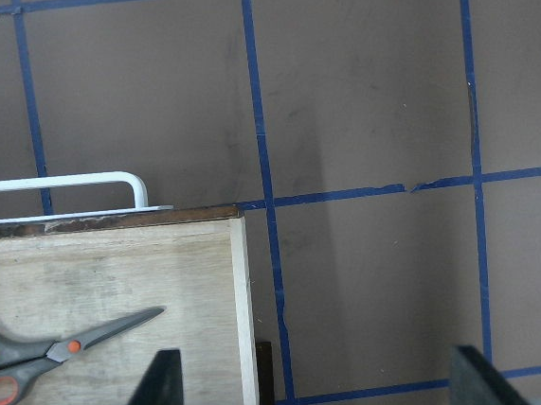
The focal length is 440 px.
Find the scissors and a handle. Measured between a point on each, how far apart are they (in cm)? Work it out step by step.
Scissors: pixel (9, 365), depth: about 36.1 cm
Handle: pixel (0, 389), depth: about 35.9 cm
Gap across the image: about 2.0 cm
Depth gap = 36.1 - 35.9 = 0.2 cm
Distance = sqrt(gap across the image^2 + depth gap^2) = sqrt(2.0^2 + 0.2^2) = 2.0 cm
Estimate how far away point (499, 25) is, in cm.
48.8
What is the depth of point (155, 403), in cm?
11.5
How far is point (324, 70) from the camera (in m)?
0.49
